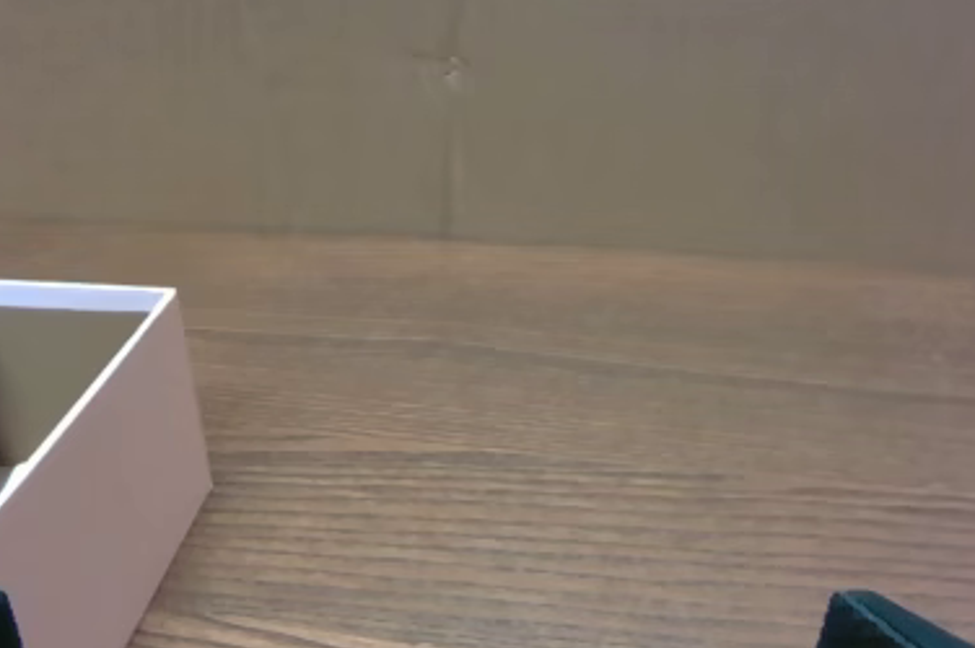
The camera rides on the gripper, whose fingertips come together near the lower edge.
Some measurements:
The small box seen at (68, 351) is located 30.8 cm from the end effector's fingertips.
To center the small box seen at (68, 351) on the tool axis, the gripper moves 14.8 cm left and 8.7 cm down.
